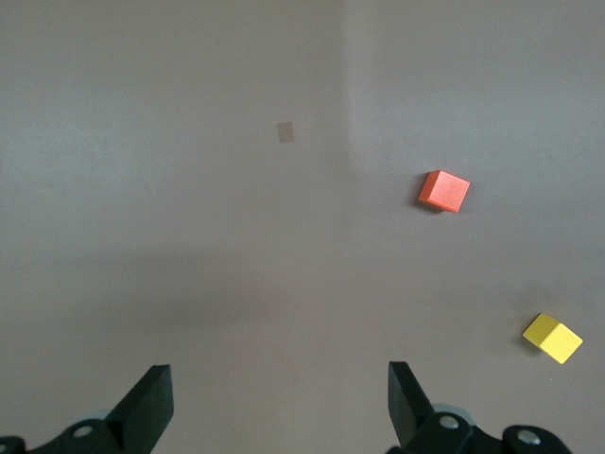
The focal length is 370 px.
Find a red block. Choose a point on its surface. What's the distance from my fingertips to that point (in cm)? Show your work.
Where the fingertips would meet: at (282, 369), depth ≈ 16.4 cm
Red block: at (444, 189), depth ≈ 54.1 cm
Ahead = object depth − fingertip depth = 54.1 − 16.4 = 37.7 cm
Right of the fingertips ≈ 21.7 cm
Down from the fingertips ≈ -12.4 cm
Distance = √(ahead² + right² + down²) = √(37.7² + 21.7² + (-12.4)²) = 45.2 cm
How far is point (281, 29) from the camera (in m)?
0.554
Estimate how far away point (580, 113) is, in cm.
57.4
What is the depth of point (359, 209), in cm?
58.9
